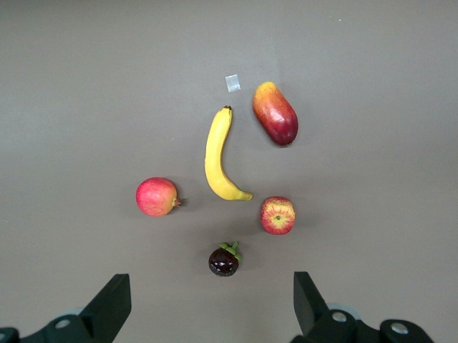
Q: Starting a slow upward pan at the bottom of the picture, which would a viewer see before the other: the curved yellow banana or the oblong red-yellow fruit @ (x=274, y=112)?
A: The curved yellow banana
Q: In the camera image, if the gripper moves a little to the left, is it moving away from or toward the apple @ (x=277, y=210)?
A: Away from
